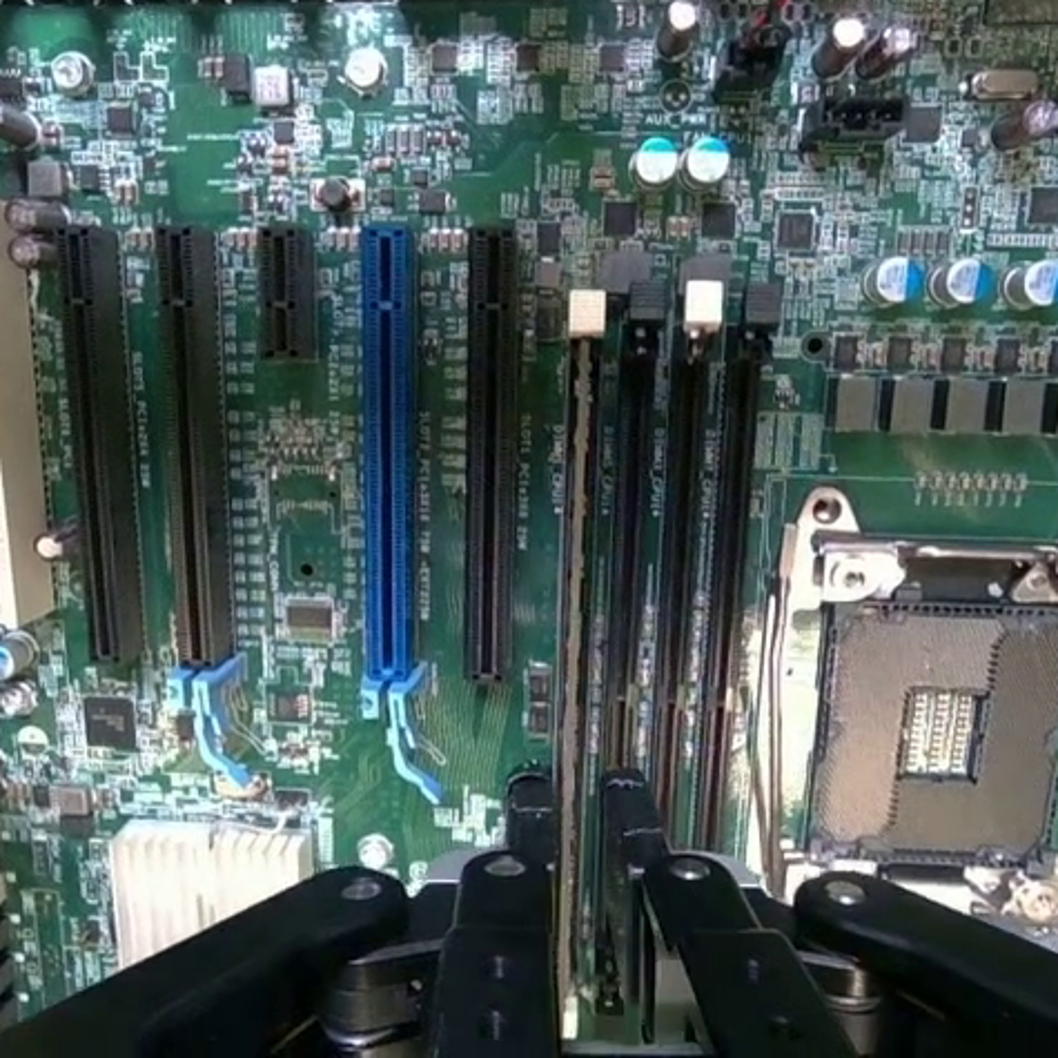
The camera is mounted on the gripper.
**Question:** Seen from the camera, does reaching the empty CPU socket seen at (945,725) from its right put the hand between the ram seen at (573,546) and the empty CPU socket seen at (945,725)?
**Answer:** no

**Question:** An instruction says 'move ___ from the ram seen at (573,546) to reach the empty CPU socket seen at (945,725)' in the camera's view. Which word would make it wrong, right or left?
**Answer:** left

